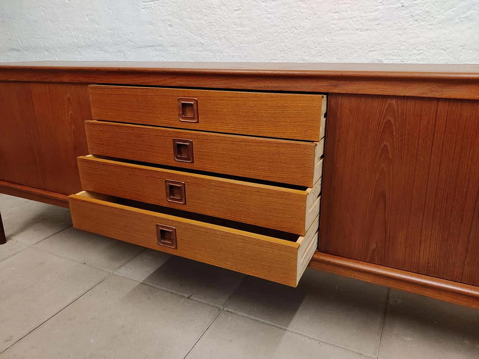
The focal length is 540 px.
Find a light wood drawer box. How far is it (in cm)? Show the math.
Pixel: (197, 239)
Edge pixels: (71, 210), (306, 264)
Apparent size = sqrt((306 - 71)^2 + (264 - 210)^2) = 241 px
Actual size: about 48.0 cm
Depth = focal length * actual size / apparent size = 540 * 48.0 / 241 = 107.6 cm
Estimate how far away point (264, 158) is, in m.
1.031
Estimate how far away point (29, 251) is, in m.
1.512
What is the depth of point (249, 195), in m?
1.041
